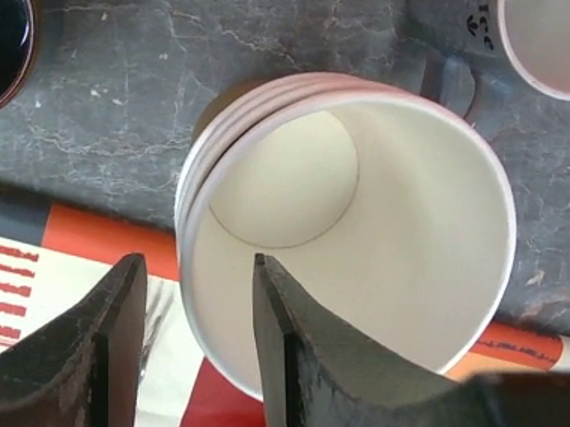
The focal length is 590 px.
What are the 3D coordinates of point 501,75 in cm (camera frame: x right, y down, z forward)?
(7.4, -4.8, 21.1)

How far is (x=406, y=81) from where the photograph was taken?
28.3 cm

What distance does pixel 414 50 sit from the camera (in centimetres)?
27.8

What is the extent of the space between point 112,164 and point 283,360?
7.56 inches

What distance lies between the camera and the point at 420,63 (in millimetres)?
281

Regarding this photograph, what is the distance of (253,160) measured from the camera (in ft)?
0.745

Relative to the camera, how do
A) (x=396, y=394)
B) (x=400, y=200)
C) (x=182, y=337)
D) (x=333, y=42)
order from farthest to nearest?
1. (x=182, y=337)
2. (x=333, y=42)
3. (x=400, y=200)
4. (x=396, y=394)

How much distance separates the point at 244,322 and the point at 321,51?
0.142 m

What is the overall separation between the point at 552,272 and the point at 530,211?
0.041 meters

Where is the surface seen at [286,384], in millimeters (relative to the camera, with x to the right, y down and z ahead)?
(0, 25, 90)

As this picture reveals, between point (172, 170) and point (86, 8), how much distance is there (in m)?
0.081

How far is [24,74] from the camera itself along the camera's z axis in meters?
0.167

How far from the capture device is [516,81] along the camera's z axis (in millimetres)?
207

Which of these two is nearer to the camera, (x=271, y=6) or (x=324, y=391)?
(x=324, y=391)

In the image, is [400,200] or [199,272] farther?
[400,200]

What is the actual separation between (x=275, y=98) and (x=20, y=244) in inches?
6.27

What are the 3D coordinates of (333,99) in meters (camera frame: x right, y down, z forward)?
(0.011, -0.027, 0.139)

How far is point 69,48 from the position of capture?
24.0 cm

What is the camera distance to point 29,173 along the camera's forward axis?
0.253 meters

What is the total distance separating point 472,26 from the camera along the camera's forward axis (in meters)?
0.205

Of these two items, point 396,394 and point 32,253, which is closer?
point 396,394

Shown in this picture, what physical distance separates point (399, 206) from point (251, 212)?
0.058 metres

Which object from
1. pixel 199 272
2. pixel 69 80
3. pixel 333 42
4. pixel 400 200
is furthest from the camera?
pixel 333 42
